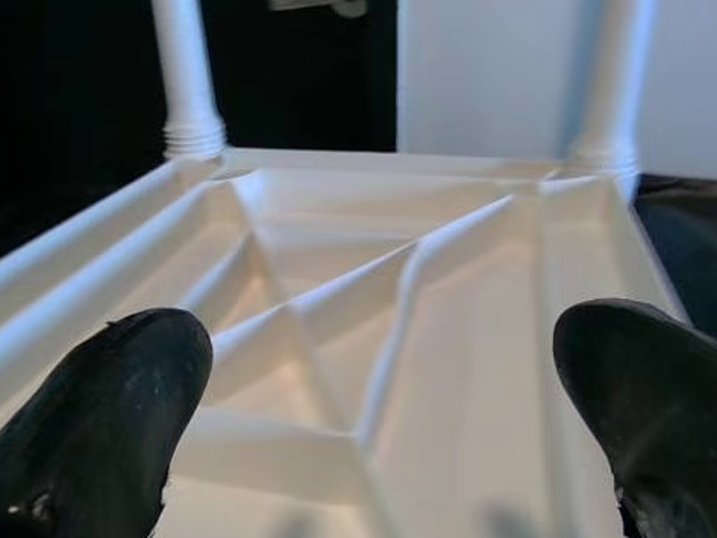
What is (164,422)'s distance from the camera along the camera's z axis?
3.22 inches

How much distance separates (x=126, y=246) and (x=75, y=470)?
0.309 metres

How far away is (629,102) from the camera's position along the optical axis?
0.392 m

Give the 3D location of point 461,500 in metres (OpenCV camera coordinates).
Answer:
(0.033, 0.076, 0.200)

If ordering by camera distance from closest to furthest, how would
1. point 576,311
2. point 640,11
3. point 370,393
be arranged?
point 576,311, point 370,393, point 640,11

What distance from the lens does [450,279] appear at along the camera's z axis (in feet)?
1.116

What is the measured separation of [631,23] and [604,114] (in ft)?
0.181

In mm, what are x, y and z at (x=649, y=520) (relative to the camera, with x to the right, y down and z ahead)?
(36, 31, 77)

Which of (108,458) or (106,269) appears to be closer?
(108,458)

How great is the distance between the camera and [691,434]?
0.233 ft

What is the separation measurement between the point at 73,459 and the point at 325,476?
156 millimetres

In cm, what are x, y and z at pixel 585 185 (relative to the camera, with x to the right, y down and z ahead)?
(14.1, -5.2, 38.5)

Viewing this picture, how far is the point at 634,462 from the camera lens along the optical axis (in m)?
0.080

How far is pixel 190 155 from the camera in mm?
467

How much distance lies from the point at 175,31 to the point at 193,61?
2.5cm

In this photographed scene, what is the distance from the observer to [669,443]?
7.4 cm

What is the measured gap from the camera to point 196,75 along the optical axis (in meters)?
0.470

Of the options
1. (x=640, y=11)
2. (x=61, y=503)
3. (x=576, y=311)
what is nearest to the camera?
(x=61, y=503)

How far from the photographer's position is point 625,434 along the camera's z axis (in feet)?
0.271

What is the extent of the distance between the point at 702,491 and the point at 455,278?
0.275 m

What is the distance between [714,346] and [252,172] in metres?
0.390

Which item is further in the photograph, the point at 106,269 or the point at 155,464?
the point at 106,269

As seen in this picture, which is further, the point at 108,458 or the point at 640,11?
the point at 640,11
